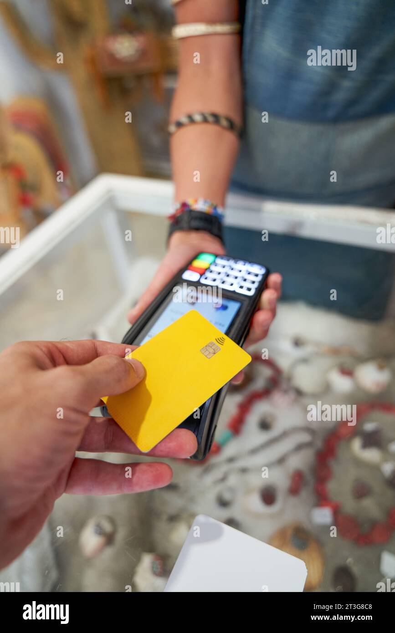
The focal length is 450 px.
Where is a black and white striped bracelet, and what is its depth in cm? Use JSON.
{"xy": [206, 119], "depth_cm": 45.5}
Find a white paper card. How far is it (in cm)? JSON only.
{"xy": [233, 563], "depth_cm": 30.9}
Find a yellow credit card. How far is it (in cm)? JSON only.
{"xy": [176, 378], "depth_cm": 32.3}
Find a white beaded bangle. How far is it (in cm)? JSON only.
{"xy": [204, 29], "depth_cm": 43.3}
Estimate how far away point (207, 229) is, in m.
0.444
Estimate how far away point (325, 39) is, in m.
0.379
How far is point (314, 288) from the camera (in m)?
0.505
